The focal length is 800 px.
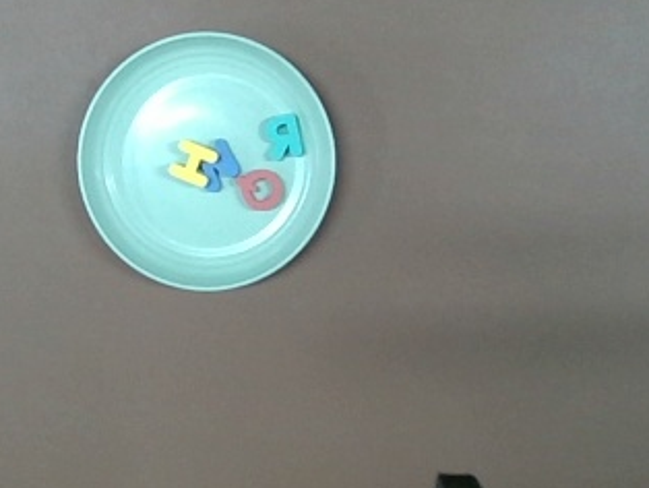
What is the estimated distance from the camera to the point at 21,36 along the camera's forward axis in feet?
2.00

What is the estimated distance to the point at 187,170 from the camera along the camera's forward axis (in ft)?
2.04

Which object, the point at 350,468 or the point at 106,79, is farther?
the point at 350,468

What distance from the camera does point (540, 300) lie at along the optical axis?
67.1cm

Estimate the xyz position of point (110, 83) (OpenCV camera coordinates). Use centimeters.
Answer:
(-16.4, -12.3, 59.7)

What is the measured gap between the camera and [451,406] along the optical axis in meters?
0.68

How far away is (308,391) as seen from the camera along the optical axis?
0.67 m

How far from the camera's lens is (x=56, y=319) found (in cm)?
64.4

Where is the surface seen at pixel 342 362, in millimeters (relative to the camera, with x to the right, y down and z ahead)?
(13, 97, 667)

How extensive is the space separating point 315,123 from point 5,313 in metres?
0.30

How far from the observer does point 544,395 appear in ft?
2.24

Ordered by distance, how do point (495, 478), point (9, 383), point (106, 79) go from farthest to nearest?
point (495, 478), point (9, 383), point (106, 79)

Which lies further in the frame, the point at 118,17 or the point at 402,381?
the point at 402,381

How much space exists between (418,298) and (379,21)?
22.4cm

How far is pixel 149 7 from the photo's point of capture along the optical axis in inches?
24.18

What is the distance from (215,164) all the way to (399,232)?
15.8cm

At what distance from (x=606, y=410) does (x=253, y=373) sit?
0.29 m

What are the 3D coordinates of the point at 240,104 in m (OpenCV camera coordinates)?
(-0.067, -0.110, 0.625)

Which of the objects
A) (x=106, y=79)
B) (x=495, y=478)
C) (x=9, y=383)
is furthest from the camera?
(x=495, y=478)

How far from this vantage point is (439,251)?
25.95 inches

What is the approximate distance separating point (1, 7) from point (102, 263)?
21.9 centimetres

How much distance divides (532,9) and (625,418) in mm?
343
